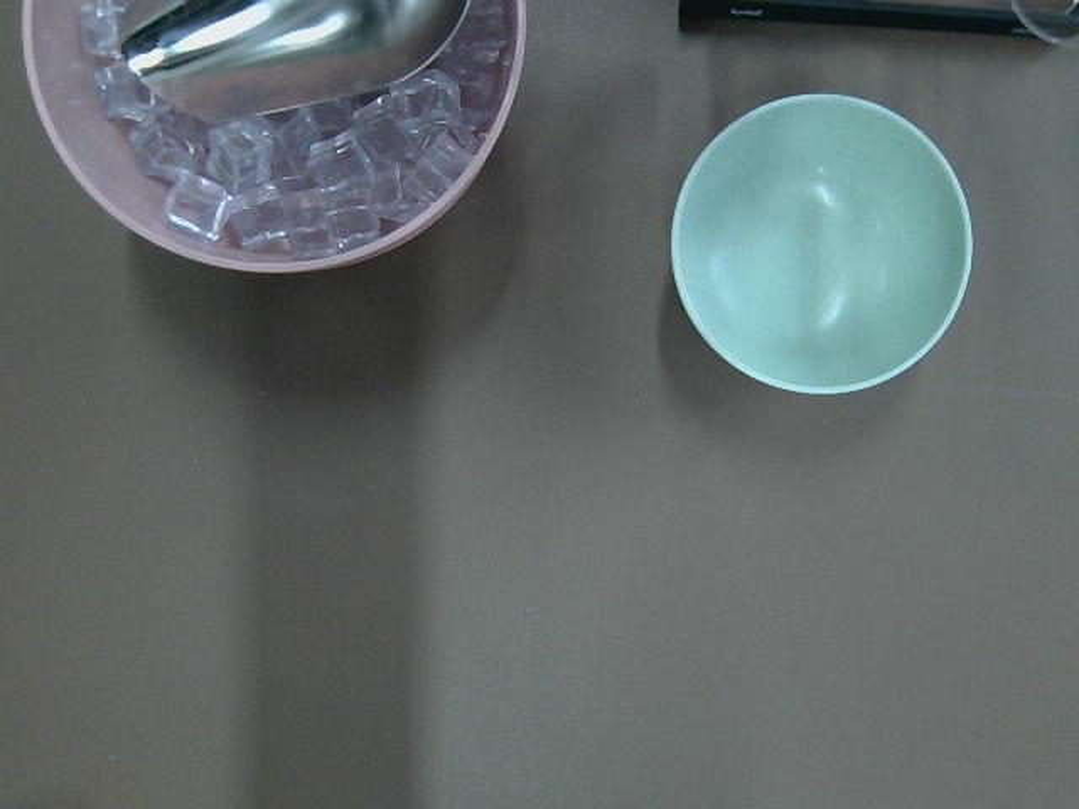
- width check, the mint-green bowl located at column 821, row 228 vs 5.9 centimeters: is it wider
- Yep.
